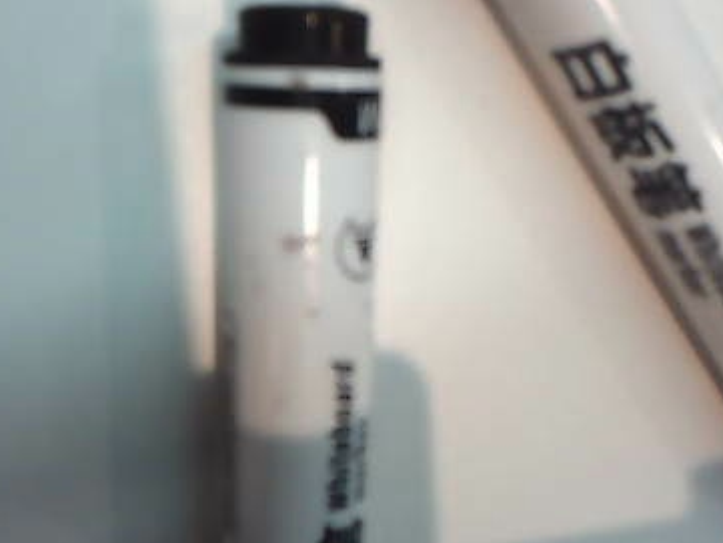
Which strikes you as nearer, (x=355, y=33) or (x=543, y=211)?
(x=355, y=33)

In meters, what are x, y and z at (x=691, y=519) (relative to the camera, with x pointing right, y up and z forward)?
(0.043, -0.032, 0.118)

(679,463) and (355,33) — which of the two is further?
(679,463)

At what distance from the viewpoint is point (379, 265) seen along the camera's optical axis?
0.10 meters

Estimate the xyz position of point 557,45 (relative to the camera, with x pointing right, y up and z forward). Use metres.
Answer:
(0.019, 0.022, 0.089)

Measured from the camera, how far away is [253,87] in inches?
3.16

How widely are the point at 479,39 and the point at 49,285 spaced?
0.05 m

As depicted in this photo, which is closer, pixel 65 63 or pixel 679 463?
pixel 65 63

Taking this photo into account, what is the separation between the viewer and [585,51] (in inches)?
3.47

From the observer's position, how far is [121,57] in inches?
3.52

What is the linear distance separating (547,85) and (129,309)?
0.05 meters

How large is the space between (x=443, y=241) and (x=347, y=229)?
0.02 m

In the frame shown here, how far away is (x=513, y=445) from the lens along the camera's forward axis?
4.30 inches

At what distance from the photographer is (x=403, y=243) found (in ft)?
0.33

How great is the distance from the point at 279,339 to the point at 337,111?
0.86 inches

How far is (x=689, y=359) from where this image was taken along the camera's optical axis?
112 mm

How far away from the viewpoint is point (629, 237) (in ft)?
0.35

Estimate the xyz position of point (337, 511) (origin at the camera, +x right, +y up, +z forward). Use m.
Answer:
(-0.002, -0.024, 0.090)

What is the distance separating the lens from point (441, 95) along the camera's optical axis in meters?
0.10

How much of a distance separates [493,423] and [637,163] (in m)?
0.04
